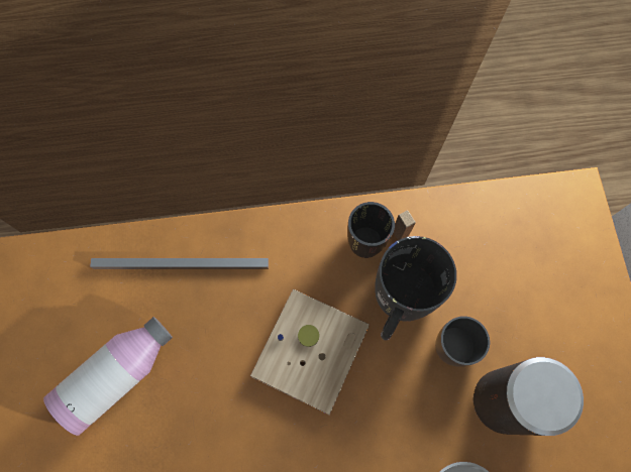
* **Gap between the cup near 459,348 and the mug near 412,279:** 17 mm
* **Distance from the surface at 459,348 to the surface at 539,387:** 133 mm
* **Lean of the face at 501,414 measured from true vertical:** 0°
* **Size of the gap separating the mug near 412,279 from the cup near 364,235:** 10 mm
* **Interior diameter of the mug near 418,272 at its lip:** 72 mm
